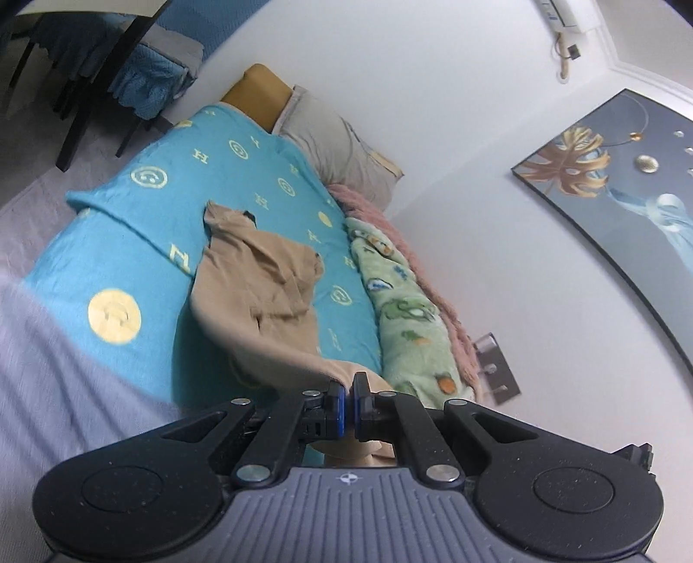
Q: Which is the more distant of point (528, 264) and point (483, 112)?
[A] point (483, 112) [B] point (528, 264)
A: [A] point (483, 112)
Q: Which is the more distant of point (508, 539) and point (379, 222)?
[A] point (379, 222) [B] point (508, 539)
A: [A] point (379, 222)
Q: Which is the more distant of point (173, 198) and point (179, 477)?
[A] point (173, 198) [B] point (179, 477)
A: [A] point (173, 198)
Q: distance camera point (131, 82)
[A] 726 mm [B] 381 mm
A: [A] 726 mm
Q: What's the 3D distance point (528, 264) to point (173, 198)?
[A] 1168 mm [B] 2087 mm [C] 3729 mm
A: [A] 1168 mm
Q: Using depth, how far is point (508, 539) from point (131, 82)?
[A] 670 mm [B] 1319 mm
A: [B] 1319 mm
